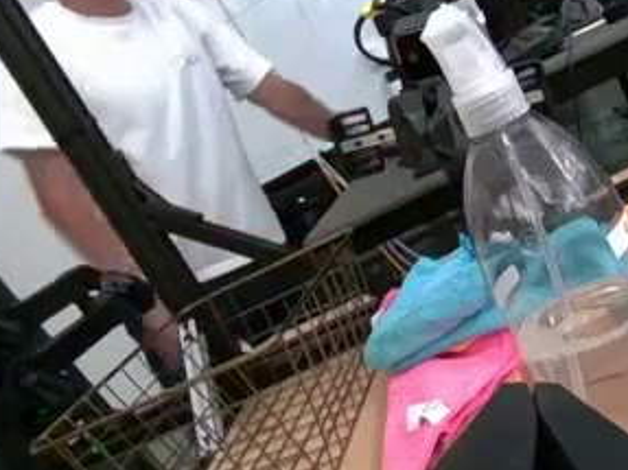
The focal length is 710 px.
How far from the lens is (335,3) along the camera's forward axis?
3.482 metres

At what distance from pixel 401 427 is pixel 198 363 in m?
0.327

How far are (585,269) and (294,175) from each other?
10.983 ft

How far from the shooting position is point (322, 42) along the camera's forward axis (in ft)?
11.541

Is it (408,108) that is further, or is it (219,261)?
(219,261)

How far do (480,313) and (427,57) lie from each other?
0.721ft

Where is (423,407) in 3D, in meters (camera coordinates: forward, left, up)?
(0.499, -0.078, -0.124)

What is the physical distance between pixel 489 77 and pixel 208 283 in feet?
1.800

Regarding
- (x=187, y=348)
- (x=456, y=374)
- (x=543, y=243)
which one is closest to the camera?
(x=543, y=243)

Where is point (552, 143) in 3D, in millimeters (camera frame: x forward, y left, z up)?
(322, -111, 44)

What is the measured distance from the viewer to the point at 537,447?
0.080 m

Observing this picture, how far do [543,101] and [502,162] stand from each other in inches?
10.99

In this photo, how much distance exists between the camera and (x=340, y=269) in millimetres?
764

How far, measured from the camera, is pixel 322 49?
3.520m

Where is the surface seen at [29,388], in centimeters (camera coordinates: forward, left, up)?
(87.4, 31.4, -17.6)

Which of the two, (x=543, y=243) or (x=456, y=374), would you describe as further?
(x=456, y=374)

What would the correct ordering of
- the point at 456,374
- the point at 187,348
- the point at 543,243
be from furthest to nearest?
the point at 187,348, the point at 456,374, the point at 543,243

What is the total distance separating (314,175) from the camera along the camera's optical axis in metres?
3.603

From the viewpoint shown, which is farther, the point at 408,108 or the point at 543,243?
the point at 408,108

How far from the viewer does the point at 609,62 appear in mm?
1010

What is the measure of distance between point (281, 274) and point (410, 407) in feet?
1.025

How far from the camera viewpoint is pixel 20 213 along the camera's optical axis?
3329 mm

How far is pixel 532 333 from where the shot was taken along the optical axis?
33.7 cm
